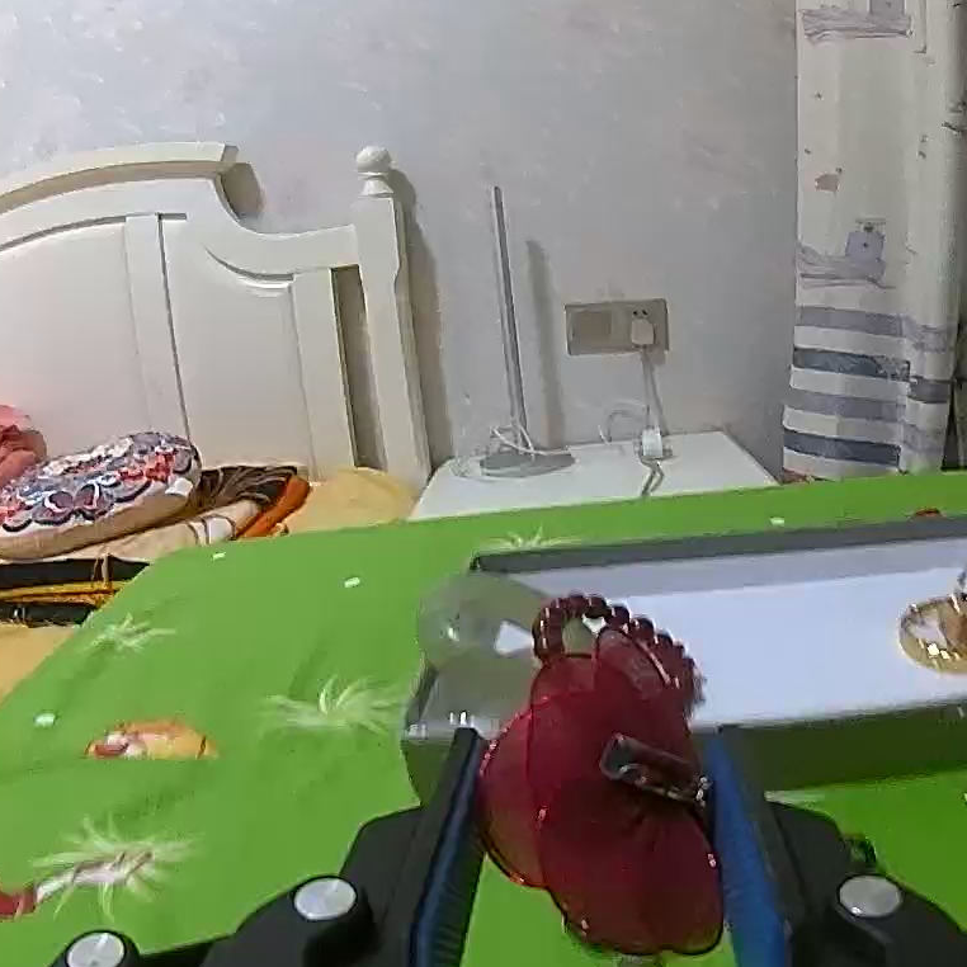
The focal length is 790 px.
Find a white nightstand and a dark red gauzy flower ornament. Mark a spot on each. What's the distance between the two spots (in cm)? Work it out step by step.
White nightstand: at (604, 472), depth ≈ 118.5 cm
Dark red gauzy flower ornament: at (590, 781), depth ≈ 9.9 cm
Offset across the image ≈ 16.1 cm
Depth offset = 118.5 − 9.9 = 108.6 cm
Distance = √(offset across the image² + depth offset²) = √(16.1² + 108.6²) = 109.8 cm
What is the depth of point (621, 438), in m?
1.38
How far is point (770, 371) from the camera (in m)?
1.36
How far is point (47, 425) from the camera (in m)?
1.25
